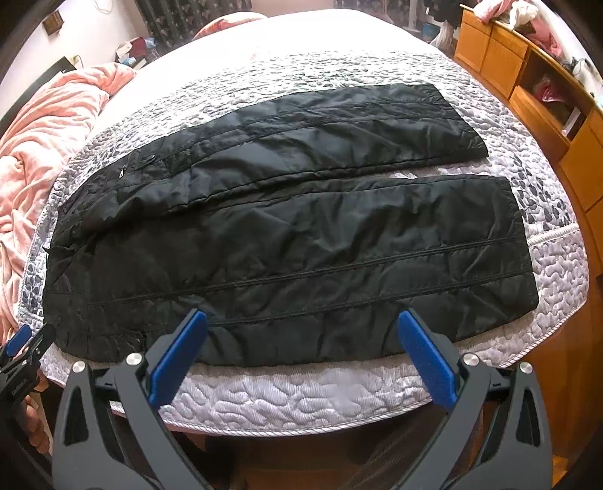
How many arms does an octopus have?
An octopus has eight arms.

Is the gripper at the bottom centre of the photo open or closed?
It is open.

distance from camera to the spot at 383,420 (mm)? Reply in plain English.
About 204 millimetres.

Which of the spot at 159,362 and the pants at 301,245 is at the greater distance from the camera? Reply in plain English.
That's the pants at 301,245.

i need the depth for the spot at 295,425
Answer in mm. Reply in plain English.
204 millimetres from the camera.

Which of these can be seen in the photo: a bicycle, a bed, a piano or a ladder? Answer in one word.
Bed

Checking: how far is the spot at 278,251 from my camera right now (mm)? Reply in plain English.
About 252 millimetres.

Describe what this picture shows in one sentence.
A pair of black pants lies spread out on a bed with a grey and white quilted cover, with blue-tipped gripper fingers in the foreground and wooden furniture to the right.

